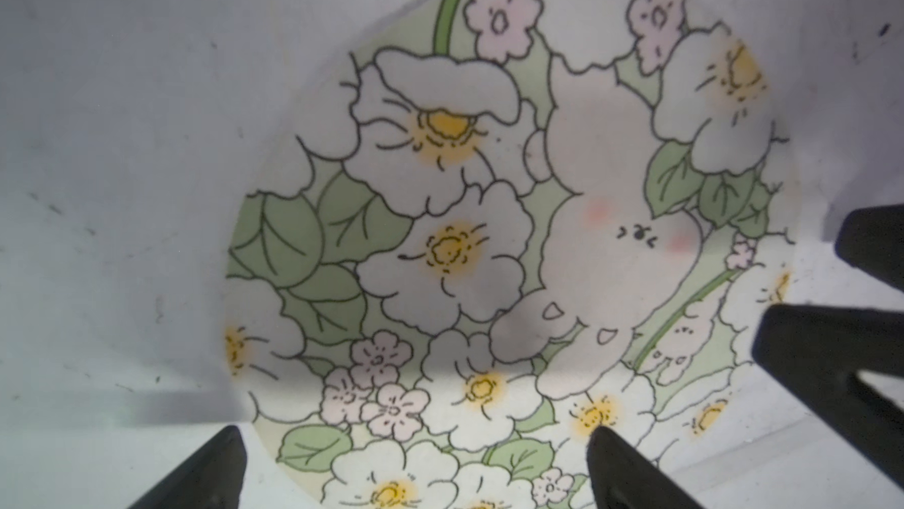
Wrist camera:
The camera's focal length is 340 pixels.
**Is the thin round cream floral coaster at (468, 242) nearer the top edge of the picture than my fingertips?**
Yes.

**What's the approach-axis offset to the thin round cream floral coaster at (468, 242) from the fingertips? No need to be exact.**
The thin round cream floral coaster at (468, 242): 2 cm.

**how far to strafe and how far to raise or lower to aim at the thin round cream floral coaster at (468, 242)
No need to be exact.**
1 cm right and 5 cm up to line up with the thin round cream floral coaster at (468, 242).

